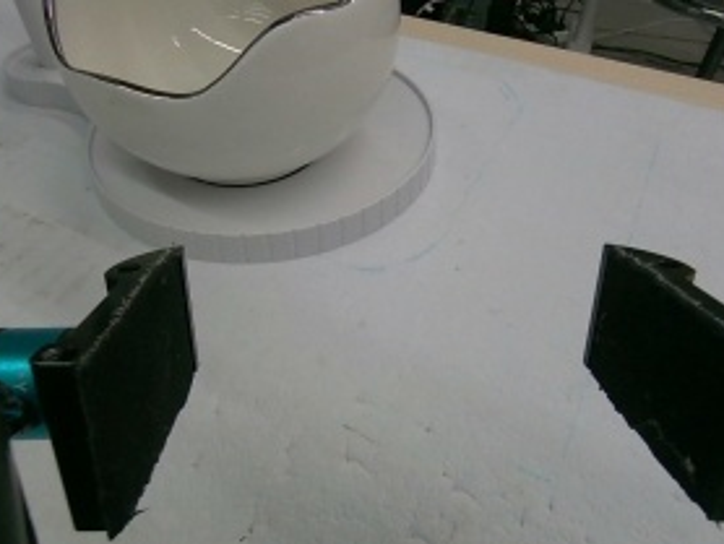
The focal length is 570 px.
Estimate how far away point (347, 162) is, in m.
0.253
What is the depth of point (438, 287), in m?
0.220
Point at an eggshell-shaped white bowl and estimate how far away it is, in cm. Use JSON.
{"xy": [230, 121], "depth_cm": 19.1}
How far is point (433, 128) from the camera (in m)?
0.268
